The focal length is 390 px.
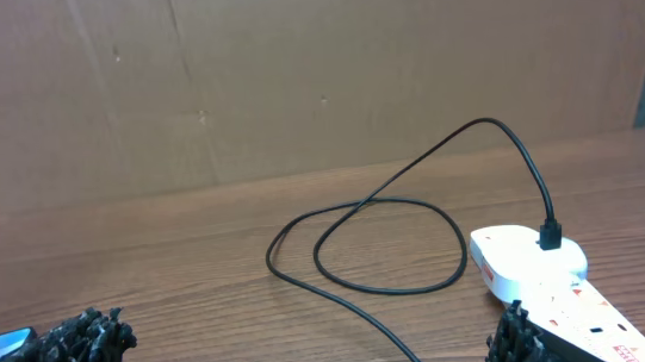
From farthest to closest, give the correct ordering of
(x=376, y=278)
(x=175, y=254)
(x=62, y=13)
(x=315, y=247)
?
(x=62, y=13), (x=175, y=254), (x=315, y=247), (x=376, y=278)

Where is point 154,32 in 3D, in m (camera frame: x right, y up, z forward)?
(-0.242, 0.213, 0.549)

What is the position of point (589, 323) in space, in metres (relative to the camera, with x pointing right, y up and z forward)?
(0.180, -0.096, 0.263)

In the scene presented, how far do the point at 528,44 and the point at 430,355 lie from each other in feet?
1.606

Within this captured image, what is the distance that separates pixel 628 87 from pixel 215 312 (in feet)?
2.239

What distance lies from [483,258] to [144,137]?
1.719 feet

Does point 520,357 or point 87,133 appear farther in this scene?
point 87,133

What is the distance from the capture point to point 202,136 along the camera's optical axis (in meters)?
0.613

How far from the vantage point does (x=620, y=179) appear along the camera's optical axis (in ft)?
1.601

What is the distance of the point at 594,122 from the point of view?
0.634 meters

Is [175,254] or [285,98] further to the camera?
[285,98]

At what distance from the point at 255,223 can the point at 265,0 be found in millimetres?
308

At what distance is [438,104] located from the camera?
0.607 metres

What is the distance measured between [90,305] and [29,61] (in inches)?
15.60

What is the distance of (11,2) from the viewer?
52.6 centimetres

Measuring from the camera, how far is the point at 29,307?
0.409m

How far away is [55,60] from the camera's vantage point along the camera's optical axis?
55.8 cm

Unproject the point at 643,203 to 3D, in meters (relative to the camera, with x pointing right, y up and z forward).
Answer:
(0.353, -0.025, 0.436)

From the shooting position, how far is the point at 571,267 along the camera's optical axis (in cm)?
28.6

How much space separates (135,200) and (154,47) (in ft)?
0.825

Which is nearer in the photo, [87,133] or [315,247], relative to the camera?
[315,247]

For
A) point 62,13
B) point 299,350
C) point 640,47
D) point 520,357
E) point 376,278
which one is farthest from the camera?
point 640,47

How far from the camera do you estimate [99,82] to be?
0.573 m
